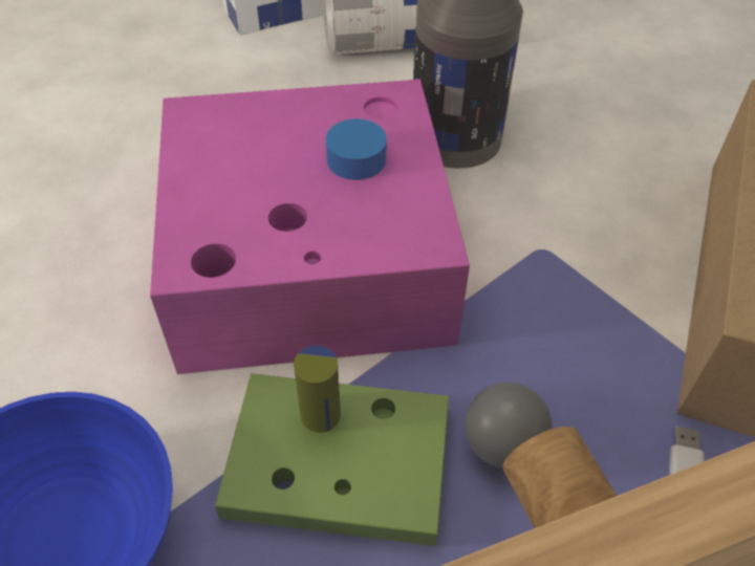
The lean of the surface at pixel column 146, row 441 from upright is 18 deg.
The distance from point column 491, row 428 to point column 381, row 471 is 0.058 meters.
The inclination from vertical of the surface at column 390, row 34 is 1 deg.
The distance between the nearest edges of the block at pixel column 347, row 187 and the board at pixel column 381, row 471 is 0.013 meters.
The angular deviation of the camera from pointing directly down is 39 deg.
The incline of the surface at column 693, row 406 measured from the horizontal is 90 deg.
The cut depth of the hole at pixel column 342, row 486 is 0.009 meters.
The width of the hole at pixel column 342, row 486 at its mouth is 0.008 meters.
